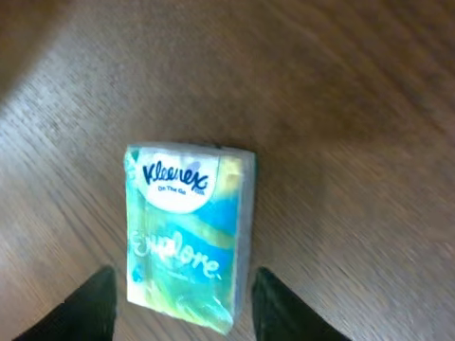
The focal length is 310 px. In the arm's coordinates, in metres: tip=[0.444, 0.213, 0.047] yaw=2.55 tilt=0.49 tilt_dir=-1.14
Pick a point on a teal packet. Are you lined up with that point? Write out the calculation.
Teal packet: at (191, 181)
Going straight down, the gripper lands at: (207, 253)
Offset right in the picture ≈ -0.008 m
Offset up in the picture ≈ 0.026 m
Picture right, in the arm's axes = (cos(yaw), sin(yaw)) = (cos(2.55), sin(2.55)) = (-0.830, 0.558)
Picture up, in the arm's axes = (-sin(yaw), cos(yaw)) = (-0.558, -0.830)
Move = offset right × picture right + offset up × picture up = -0.008 × (-0.830, 0.558) + 0.026 × (-0.558, -0.830) = (-0.008, -0.026) m
Goal = tip + move = (0.444, 0.213) + (-0.008, -0.026) = (0.436, 0.187) m
Distance to move = √((-0.008)² + (-0.026)²) = 0.027 m
Lined up (within 0.02 m)? 0.027 ≥ 0.02, so no
